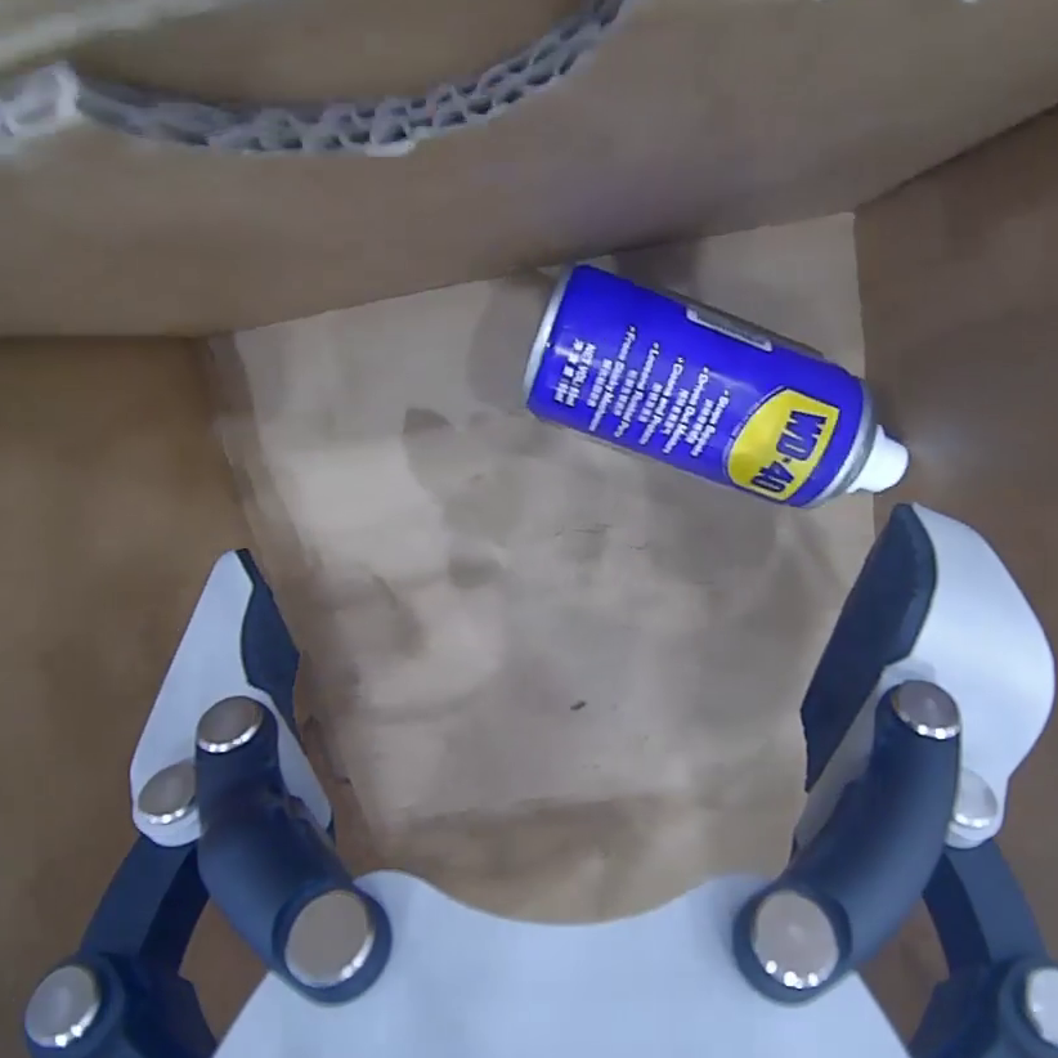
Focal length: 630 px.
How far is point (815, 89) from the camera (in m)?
0.089
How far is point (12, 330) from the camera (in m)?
0.133
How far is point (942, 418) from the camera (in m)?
0.175
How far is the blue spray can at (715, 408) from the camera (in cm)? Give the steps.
Physical size ≈ 4.5 cm
Edge pixels: (691, 474), (748, 323)
Size in the image = √((748 − 691)² + (474 − 323)²) = 161 px
Distance from the camera = focal length × physical size ÷ size in the image = 630 × 4.5 ÷ 161 = 17.6 cm
